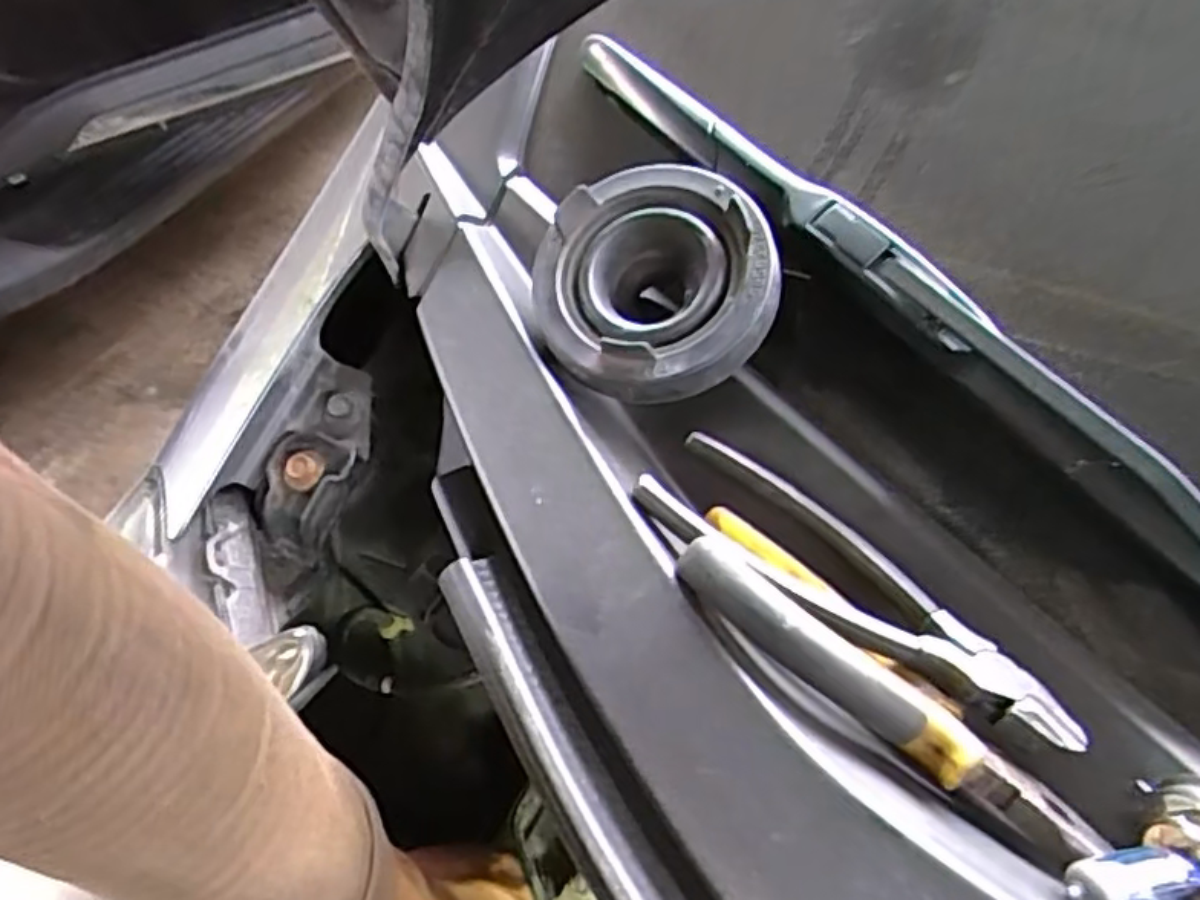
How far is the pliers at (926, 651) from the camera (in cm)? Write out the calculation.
Edge pixels: (643, 473), (1088, 739)
Physical size parallel to the image plane ≈ 16.1 cm
Apparent size = √((1088 - 643)² + (739 - 473)²) = 518 px
Focal length ≈ 880 px
Depth = focal length × physical size / apparent size = 880 × 16.1 / 518 = 27.4 cm
